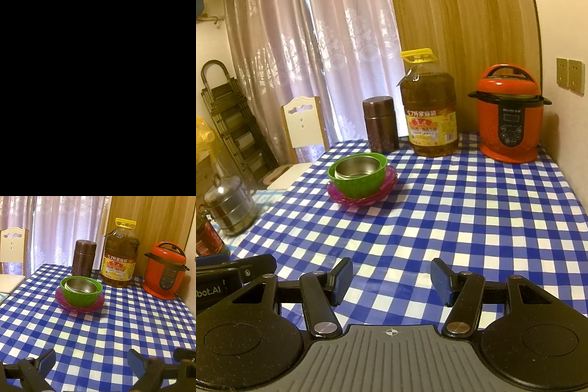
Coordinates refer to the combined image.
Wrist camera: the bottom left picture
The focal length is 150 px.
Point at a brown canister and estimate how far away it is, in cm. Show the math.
Position in the image: (83, 258)
Endpoints: (73, 257), (94, 260)
Apparent span = √((94 - 73)² + (260 - 257)²) = 21 px
True span ≈ 11.0 cm
Distance from the camera = focal length × true span / apparent span = 150 × 11.0 / 21 = 78.6 cm
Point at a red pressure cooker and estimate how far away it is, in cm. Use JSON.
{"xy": [165, 270], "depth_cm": 62.2}
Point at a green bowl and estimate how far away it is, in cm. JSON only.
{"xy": [81, 297], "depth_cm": 47.4}
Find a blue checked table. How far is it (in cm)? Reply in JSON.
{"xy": [95, 332], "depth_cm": 47.0}
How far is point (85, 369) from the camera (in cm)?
35.3
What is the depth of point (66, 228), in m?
1.470
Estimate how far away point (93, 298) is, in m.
0.490
